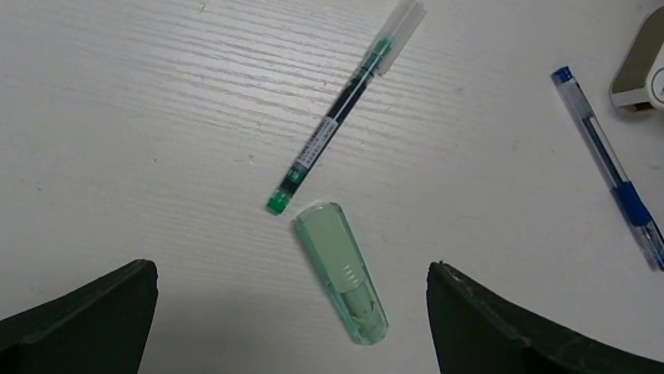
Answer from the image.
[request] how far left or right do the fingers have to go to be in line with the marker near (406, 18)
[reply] Right: 2.4 inches
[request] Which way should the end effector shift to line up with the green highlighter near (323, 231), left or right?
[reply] Right
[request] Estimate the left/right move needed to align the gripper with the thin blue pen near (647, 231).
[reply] Right: 8.8 inches
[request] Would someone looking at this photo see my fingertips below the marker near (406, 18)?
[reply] Yes
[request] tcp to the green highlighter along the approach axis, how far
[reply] 3.1 inches
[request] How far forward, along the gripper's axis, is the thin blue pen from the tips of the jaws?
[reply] 4.3 inches
